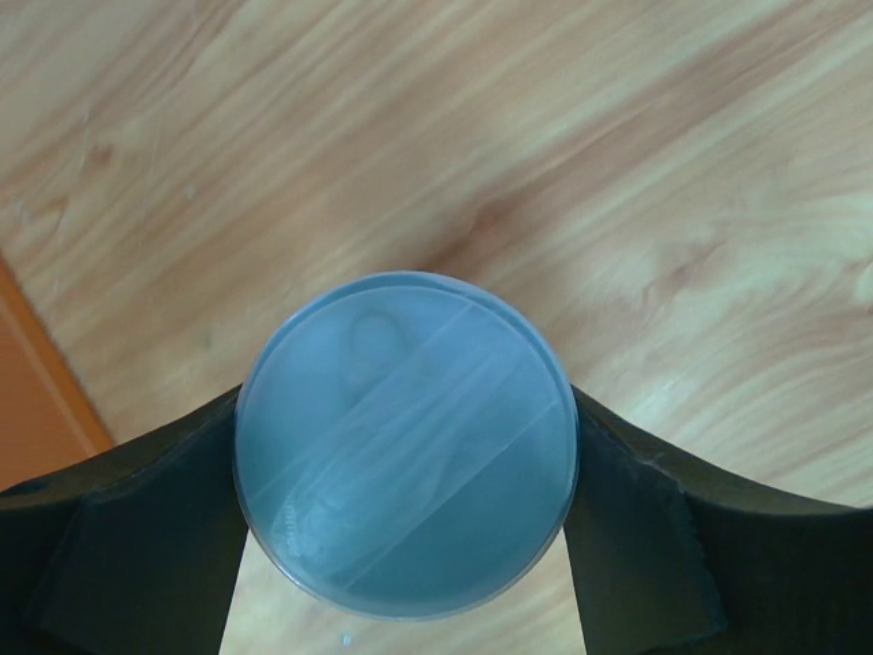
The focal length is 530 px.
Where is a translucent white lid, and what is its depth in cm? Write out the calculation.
Position in the image: (404, 467)
Edge pixels: (405, 272), (405, 617)
Apparent size = 617 - 272 = 345 px
Physical size ~ 6.9 cm
Distance from the camera = focal length * physical size / apparent size = 530 * 6.9 / 345 = 10.6 cm
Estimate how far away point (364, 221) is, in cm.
20.1
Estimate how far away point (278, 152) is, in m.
0.204
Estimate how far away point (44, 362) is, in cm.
21.8
